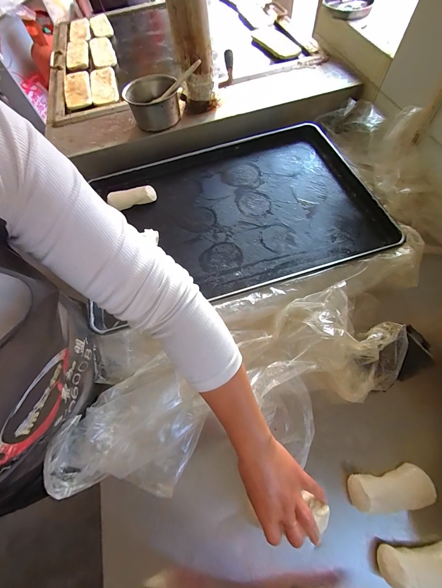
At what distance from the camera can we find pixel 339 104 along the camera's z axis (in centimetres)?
63.2

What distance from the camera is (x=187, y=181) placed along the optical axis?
0.600 m

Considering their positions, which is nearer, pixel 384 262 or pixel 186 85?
pixel 384 262

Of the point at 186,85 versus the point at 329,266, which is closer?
the point at 329,266

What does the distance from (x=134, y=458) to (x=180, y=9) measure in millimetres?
816

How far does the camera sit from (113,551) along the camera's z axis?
0.398 meters

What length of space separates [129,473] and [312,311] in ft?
1.248

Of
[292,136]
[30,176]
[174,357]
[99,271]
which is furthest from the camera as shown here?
[292,136]

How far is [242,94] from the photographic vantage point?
0.730m

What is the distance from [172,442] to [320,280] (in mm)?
360

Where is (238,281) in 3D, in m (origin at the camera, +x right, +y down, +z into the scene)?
(0.033, -0.028, 0.488)

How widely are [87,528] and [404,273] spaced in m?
0.768

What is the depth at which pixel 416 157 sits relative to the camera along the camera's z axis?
545mm

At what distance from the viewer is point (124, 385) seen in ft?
1.358

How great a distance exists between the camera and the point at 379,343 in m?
0.395

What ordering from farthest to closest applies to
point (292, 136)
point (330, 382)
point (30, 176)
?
1. point (292, 136)
2. point (330, 382)
3. point (30, 176)

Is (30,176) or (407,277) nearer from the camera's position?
(30,176)

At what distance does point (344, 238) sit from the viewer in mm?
512

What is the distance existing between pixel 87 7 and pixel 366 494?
199.6 cm

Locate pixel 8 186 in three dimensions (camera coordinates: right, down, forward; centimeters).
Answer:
(-14.8, -7.6, 17.1)

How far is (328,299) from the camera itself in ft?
1.387

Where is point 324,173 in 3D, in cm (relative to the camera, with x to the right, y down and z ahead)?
(24.1, -28.7, 58.5)

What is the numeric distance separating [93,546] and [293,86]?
3.834 feet
